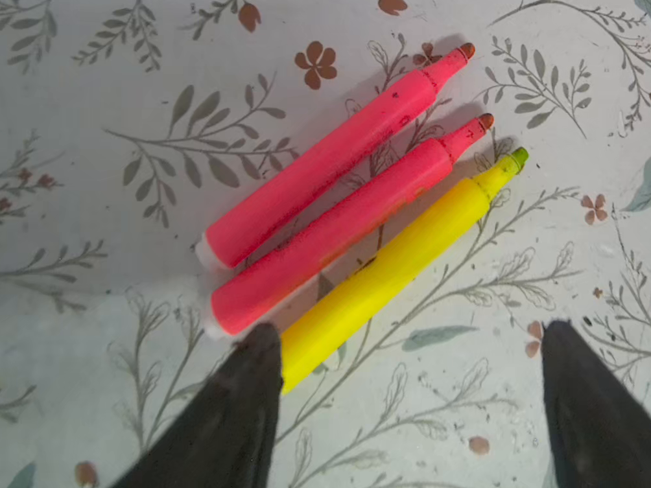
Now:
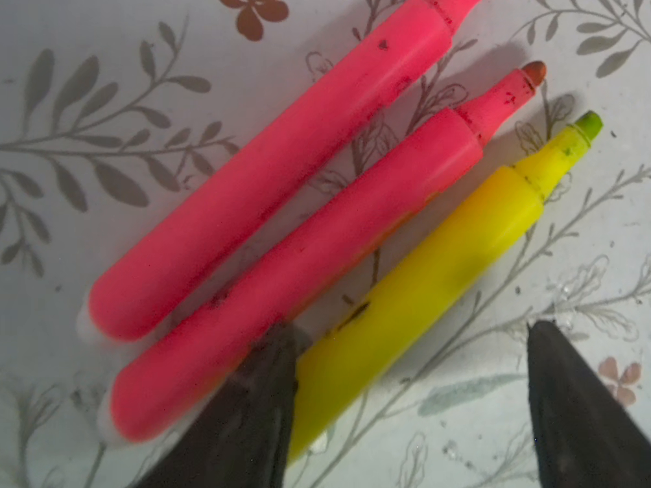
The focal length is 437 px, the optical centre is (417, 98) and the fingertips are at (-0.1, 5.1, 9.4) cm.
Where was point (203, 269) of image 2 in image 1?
[270, 229]
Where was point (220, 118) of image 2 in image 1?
[289, 135]
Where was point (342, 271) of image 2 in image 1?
[358, 239]
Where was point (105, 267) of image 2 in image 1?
[209, 224]
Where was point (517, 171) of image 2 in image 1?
[475, 182]
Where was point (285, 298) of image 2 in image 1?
[323, 249]
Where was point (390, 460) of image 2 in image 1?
[380, 381]
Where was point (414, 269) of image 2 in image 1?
[405, 239]
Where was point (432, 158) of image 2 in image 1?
[420, 167]
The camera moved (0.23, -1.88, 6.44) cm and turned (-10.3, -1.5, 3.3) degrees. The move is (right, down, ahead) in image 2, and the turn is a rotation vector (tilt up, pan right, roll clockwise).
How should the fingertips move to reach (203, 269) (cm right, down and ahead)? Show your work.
Match in image 1: (270, 229)
Lens distortion: small
With the camera's turn undone = (270, 229) rotated by (10.3, 1.5, -3.3) degrees = (293, 154)
Shift in y = 154 - 269 = -115 px
Pixels from centre = 154 - 98 = 56 px
Depth = (focal length * move down - pixels from centre * move ahead) / shift = (437 * (-1.88) - 56 * 6.44) / (-115) = (-821.56 - 360.64) / (-115) = -1182.2 / (-115) = 10.3 cm
Right of the camera ~ -5.0 cm
Down from the camera ~ 3.8 cm
Offset = (right, down, depth) - fingertips = (-5.0, 3.8, 10.3) - (-0.1, 5.1, 9.4) = (-4.9, -1.3, 0.9) cm
Between the fingers? maybe
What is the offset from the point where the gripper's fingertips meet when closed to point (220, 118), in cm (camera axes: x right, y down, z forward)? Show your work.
Match in image 1: (289, 135)
Lens distortion: small
With the camera's turn undone = (289, 135) rotated by (10.3, 1.5, -3.3) degrees = (301, 63)
Shift in x = 301 - 220 = 81 px
Pixels from centre = 301 - 417 = -116 px
Depth = (focal length * move right - pixels from centre * move ahead) / shift = (437 * 0.23 - (-116) * 6.44) / 81 = (100.51 - (-747.04)) / 81 = 847.55 / 81 = 10.5 cm
Right of the camera = (x - centre x) * depth / focal length = (220 - 417) * 10.5 / 437 = -4.7 cm
Down from the camera = (y - centre y) * depth / focal length = (118 - 98) * 10.5 / 437 = 0.5 cm
Offset = (right, down, depth) - fingertips = (-4.7, 0.5, 10.5) - (-0.1, 5.1, 9.4) = (-4.6, -4.6, 1.1) cm
Between the fingers? no
